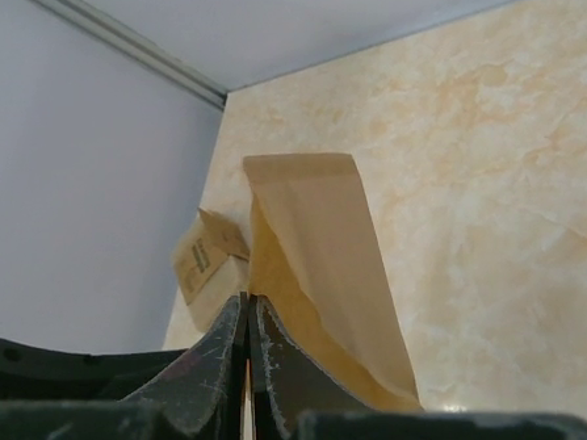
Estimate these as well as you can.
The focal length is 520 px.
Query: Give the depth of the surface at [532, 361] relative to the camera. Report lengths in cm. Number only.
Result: 42.0
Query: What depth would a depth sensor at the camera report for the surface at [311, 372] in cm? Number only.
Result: 8.9
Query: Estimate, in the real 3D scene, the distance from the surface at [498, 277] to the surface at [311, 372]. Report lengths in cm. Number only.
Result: 41.3
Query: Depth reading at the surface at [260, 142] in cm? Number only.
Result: 77.3
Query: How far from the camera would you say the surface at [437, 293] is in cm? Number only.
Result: 49.7
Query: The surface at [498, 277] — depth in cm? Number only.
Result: 46.2
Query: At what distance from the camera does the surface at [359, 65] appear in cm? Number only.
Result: 67.9
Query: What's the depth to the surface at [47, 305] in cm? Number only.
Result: 72.0
